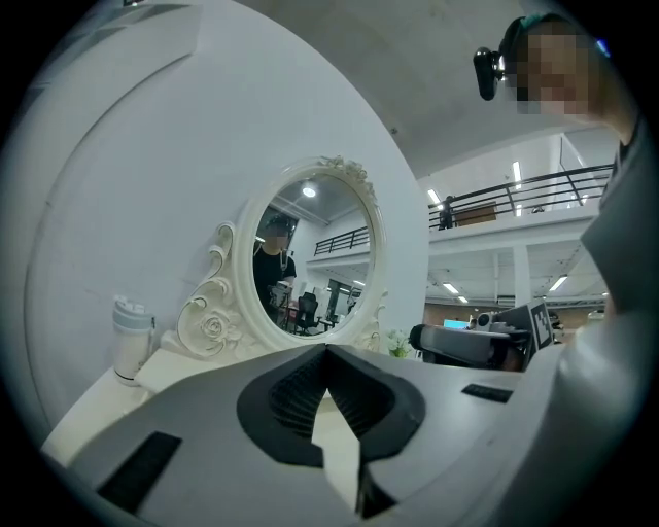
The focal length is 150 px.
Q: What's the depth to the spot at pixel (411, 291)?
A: 85.8 cm
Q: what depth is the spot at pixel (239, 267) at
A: 32.7 cm
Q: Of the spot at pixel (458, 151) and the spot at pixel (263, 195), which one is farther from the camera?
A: the spot at pixel (458, 151)
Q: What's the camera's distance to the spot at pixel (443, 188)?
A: 401.5 cm
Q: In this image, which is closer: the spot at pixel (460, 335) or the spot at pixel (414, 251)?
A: the spot at pixel (460, 335)
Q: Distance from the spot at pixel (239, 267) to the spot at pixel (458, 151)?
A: 554.5 cm
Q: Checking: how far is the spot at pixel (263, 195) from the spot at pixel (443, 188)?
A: 567.1 cm
